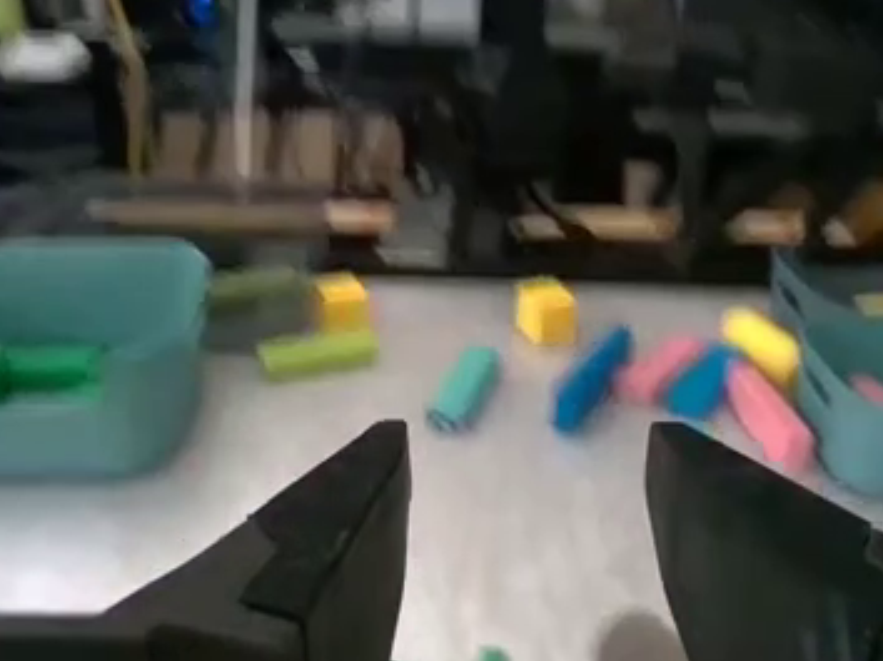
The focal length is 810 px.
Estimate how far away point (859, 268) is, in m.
0.613
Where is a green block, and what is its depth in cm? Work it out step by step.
Pixel: (293, 357)
Endpoints: (259, 363), (375, 343)
Apparent span = sqrt((375 - 259)**2 + (363 - 343)**2) = 118 px
Real span ~ 7.3 cm
Depth = focal length * real span / apparent span = 810 * 7.3 / 118 = 50.1 cm
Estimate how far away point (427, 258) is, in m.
0.637
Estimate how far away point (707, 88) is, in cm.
38.0
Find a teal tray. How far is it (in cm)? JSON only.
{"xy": [110, 295], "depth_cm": 50.1}
